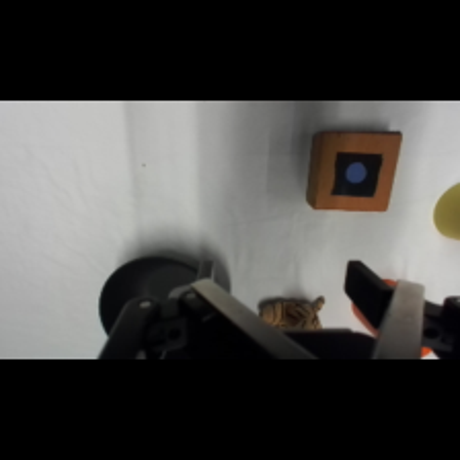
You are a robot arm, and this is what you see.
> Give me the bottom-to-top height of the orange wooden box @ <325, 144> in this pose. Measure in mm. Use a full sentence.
The orange wooden box @ <325, 144> stands 38 millimetres high.
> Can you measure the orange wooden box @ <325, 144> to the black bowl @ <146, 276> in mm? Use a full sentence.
Taking depth into account, the orange wooden box @ <325, 144> and the black bowl @ <146, 276> are 299 millimetres apart.
